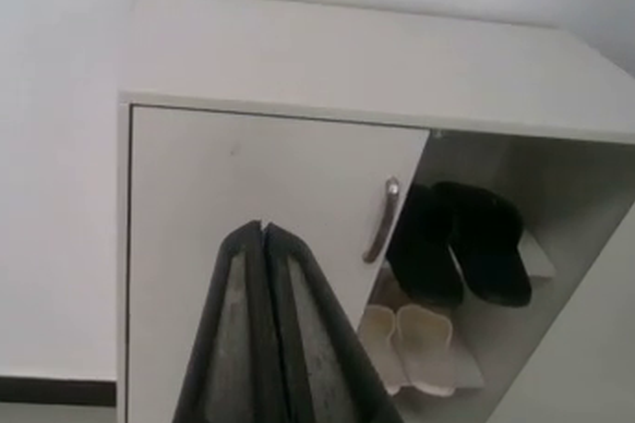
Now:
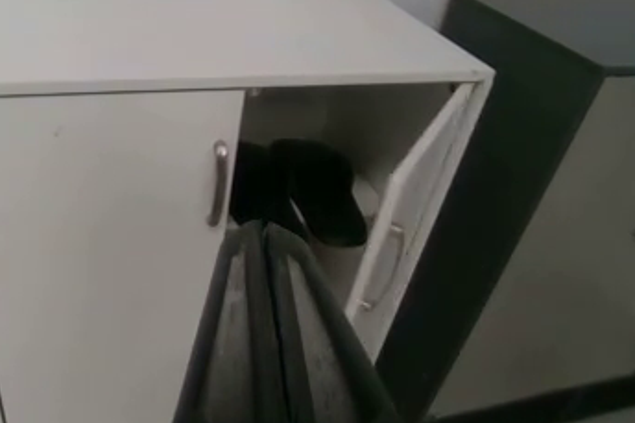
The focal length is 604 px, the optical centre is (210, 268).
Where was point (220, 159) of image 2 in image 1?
[390, 197]
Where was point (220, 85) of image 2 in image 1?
[404, 123]
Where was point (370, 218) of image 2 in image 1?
[536, 279]
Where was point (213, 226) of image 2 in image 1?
[368, 263]
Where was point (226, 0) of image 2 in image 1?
[417, 35]
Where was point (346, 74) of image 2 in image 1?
[544, 126]
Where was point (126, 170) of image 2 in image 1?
[293, 195]
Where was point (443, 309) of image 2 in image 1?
hidden
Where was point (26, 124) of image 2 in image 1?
[207, 138]
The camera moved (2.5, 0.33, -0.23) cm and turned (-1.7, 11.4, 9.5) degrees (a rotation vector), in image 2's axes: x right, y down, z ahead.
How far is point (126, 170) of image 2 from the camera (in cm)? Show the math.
Match in image 1: (293, 195)
Lens distortion: small
Without the rotation = (293, 195) rotated by (1.7, -11.4, -9.5) degrees = (158, 174)
Shift in x = 158 − 126 = 32 px
Pixels from centre = 158 − 210 = -52 px
Depth = (focal length × move right − pixels from centre × move ahead) ÷ shift = (604 × 2.5 − (-52) × (-0.23)) ÷ 32 = (1510 − 11.96) ÷ 32 = 1498.04 ÷ 32 = 46.8 cm
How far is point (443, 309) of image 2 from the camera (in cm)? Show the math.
Match in image 1: hidden, so can't triangulate
Depth by eye ≈ 81.7 cm
